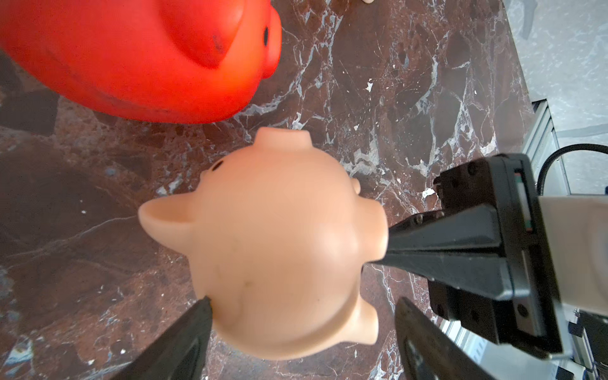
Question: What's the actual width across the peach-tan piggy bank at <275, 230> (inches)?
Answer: approximately 3.3 inches

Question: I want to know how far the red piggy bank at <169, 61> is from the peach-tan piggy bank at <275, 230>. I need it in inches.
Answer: approximately 2.8 inches

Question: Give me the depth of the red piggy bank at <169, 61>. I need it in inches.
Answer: approximately 3.1 inches

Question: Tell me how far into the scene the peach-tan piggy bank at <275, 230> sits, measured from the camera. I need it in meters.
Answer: approximately 0.085 meters

